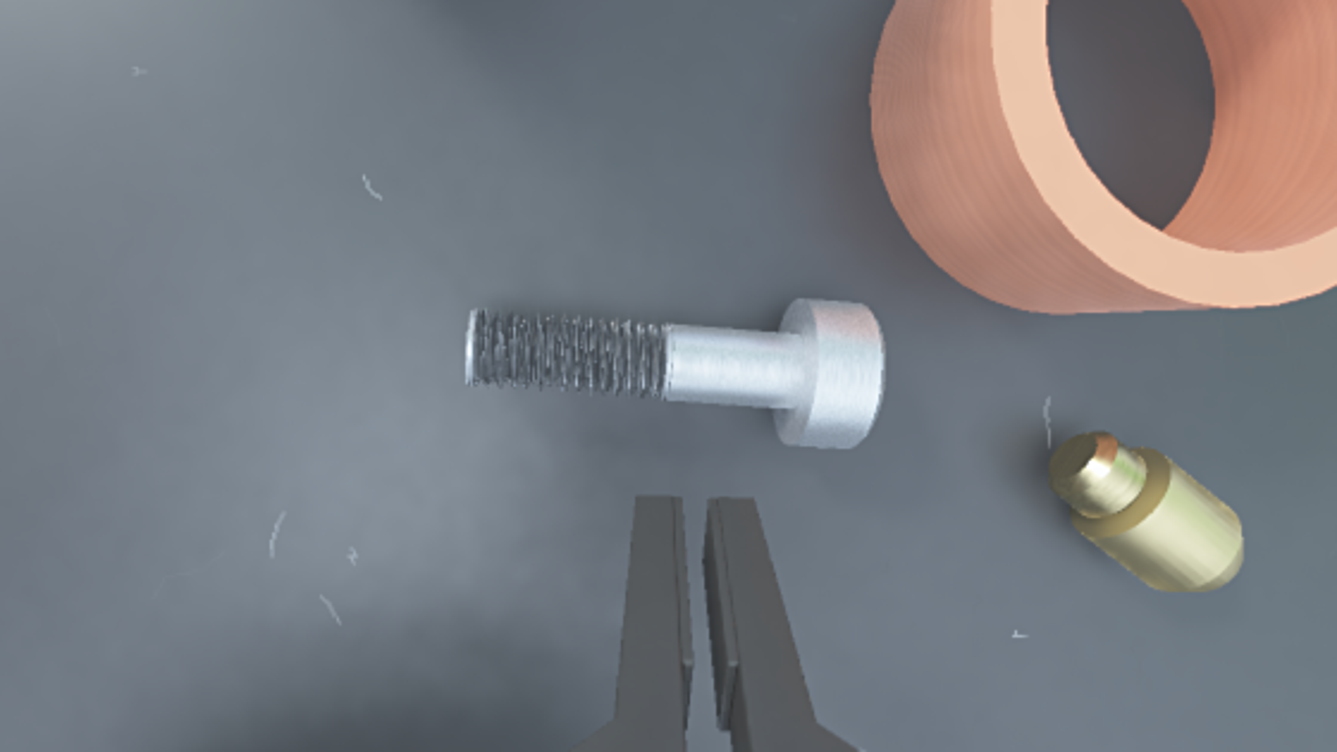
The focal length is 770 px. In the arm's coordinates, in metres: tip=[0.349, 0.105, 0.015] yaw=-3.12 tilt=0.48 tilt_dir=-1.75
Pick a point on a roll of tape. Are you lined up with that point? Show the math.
Roll of tape: at (1266, 13)
Where the gripper would land: (645, 463)
Gap right in the image ≈ 0.129 m
Gap up in the image ≈ 0.101 m
Image right, in the arm's axes = (cos(yaw), sin(yaw)) = (cos(-3.12), sin(-3.12)) = (-1.000, -0.022)
Image up, in the arm's axes = (-sin(yaw), cos(yaw)) = (0.022, -1.000)
Move = gap right × image right + gap up × image up = 0.129 × (-1.000, -0.022) + 0.101 × (0.022, -1.000) = (-0.127, -0.104) m
Goal = tip + move = (0.349, 0.105) + (-0.127, -0.104) = (0.222, 0.001) m
Distance to move = √((-0.127)² + (-0.104)²) = 0.164 m
Lined up (within 0.02 m)? 0.164 ≥ 0.02, so no
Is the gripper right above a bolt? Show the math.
Bolt: at (707, 364)
Where the gripper would land: (645, 463)
Gap right in the image ≈ 0.009 m
Gap up in the image ≈ 0.024 m
Image right, in the arm's axes = (cos(yaw), sin(yaw)) = (cos(-3.12), sin(-3.12)) = (-1.000, -0.022)
Image up, in the arm's axes = (-sin(yaw), cos(yaw)) = (0.022, -1.000)
Move = gap right × image right + gap up × image up = 0.009 × (-1.000, -0.022) + 0.024 × (0.022, -1.000) = (-0.008, -0.024) m
Goal = tip + move = (0.349, 0.105) + (-0.008, -0.024) = (0.341, 0.081) m
Distance to move = √((-0.008)² + (-0.024)²) = 0.025 m
Lined up (within 0.02 m)? 0.025 ≥ 0.02, so no
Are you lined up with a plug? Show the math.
Plug: at (1147, 514)
Where the gripper would land: (645, 463)
Gap right in the image ≈ 0.104 m
Gap up in the image ≈ -0.006 m
Image right, in the arm's axes = (cos(yaw), sin(yaw)) = (cos(-3.12), sin(-3.12)) = (-1.000, -0.022)
Image up, in the arm's axes = (-sin(yaw), cos(yaw)) = (0.022, -1.000)
Move = gap right × image right + gap up × image up = 0.104 × (-1.000, -0.022) + (-0.006) × (0.022, -1.000) = (-0.104, 0.004) m
Goal = tip + move = (0.349, 0.105) + (-0.104, 0.004) = (0.245, 0.109) m
Distance to move = √((-0.104)² + 0.004²) = 0.104 m
Lined up (within 0.02 m)? 0.104 ≥ 0.02, so no
